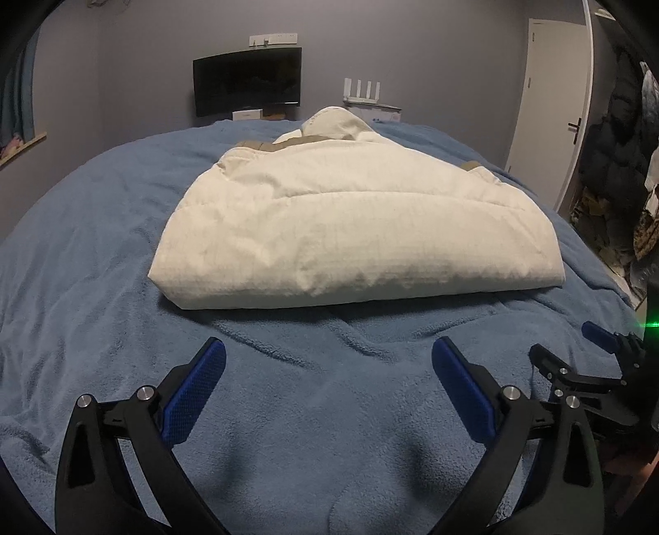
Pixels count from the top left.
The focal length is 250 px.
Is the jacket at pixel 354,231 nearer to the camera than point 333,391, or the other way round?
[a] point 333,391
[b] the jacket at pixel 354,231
a
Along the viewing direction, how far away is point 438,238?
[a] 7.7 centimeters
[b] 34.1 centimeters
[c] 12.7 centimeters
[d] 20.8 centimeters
d
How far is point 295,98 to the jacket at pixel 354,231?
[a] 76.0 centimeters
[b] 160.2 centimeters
b
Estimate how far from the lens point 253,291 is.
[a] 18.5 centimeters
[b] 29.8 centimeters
a
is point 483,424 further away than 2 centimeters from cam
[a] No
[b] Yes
b
